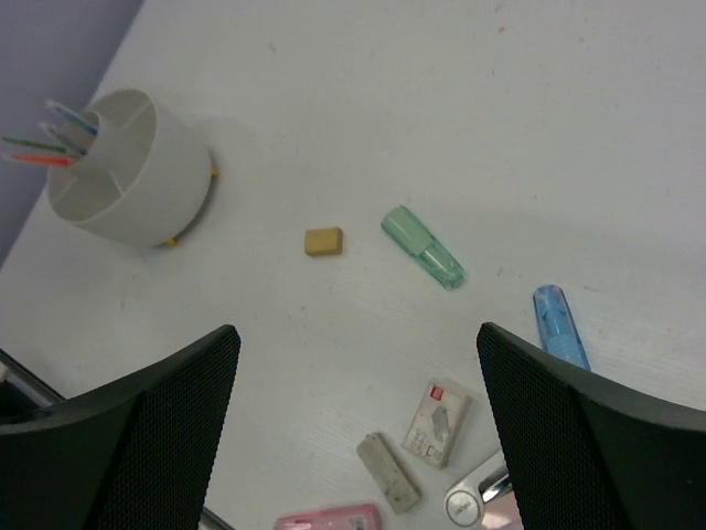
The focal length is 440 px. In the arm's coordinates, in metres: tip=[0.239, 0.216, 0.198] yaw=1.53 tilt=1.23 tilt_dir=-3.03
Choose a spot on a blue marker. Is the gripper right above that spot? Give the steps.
Blue marker: pixel (560, 324)
Spot straight below the gripper: (465, 373)
Error right in the image ≈ 0.069 m
Error up in the image ≈ 0.029 m
Image right, in the arm's axes = (cos(yaw), sin(yaw)) = (cos(1.53), sin(1.53)) = (0.041, 0.999)
Image up, in the arm's axes = (-sin(yaw), cos(yaw)) = (-0.999, 0.041)
Move = error right × image right + error up × image up = 0.069 × (0.041, 0.999) + 0.029 × (-0.999, 0.041) = (-0.026, 0.070) m
Target = tip + move = (0.239, 0.216) + (-0.026, 0.070) = (0.213, 0.286) m
Length of the move = √((-0.026)² + 0.070²) = 0.075 m
Lined up (within 0.02 m)? 0.075 ≥ 0.02, so no
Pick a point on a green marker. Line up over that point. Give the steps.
Green marker: pixel (423, 247)
Spot straight below the gripper: (465, 373)
Error right in the image ≈ -0.024 m
Error up in the image ≈ 0.098 m
Image right, in the arm's axes = (cos(yaw), sin(yaw)) = (cos(1.53), sin(1.53)) = (0.041, 0.999)
Image up, in the arm's axes = (-sin(yaw), cos(yaw)) = (-0.999, 0.041)
Move = error right × image right + error up × image up = -0.024 × (0.041, 0.999) + 0.098 × (-0.999, 0.041) = (-0.099, -0.020) m
Target = tip + move = (0.239, 0.216) + (-0.099, -0.020) = (0.140, 0.196) m
Length of the move = √((-0.099)² + (-0.020)²) = 0.101 m
Lined up before moving (within 0.02 m)? 0.101 ≥ 0.02, so no
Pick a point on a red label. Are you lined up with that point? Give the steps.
Red label: pixel (437, 392)
Spot straight below the gripper: (465, 373)
Error right in the image ≈ -0.017 m
Error up in the image ≈ -0.014 m
Image right, in the arm's axes = (cos(yaw), sin(yaw)) = (cos(1.53), sin(1.53)) = (0.041, 0.999)
Image up, in the arm's axes = (-sin(yaw), cos(yaw)) = (-0.999, 0.041)
Move = error right × image right + error up × image up = -0.017 × (0.041, 0.999) + (-0.014) × (-0.999, 0.041) = (0.013, -0.018) m
Target = tip + move = (0.239, 0.216) + (0.013, -0.018) = (0.252, 0.198) m
Length of the move = √(0.013² + (-0.018)²) = 0.022 m
Lined up (within 0.02 m)? 0.022 ≥ 0.02, so no
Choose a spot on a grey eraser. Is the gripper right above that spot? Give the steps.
Grey eraser: pixel (387, 473)
Spot straight below the gripper: (465, 373)
Error right in the image ≈ -0.057 m
Error up in the image ≈ -0.068 m
Image right, in the arm's axes = (cos(yaw), sin(yaw)) = (cos(1.53), sin(1.53)) = (0.041, 0.999)
Image up, in the arm's axes = (-sin(yaw), cos(yaw)) = (-0.999, 0.041)
Move = error right × image right + error up × image up = -0.057 × (0.041, 0.999) + (-0.068) × (-0.999, 0.041) = (0.066, -0.060) m
Target = tip + move = (0.239, 0.216) + (0.066, -0.060) = (0.305, 0.156) m
Length of the move = √(0.066² + (-0.060)²) = 0.089 m
Lined up (within 0.02 m)? 0.089 ≥ 0.02, so no
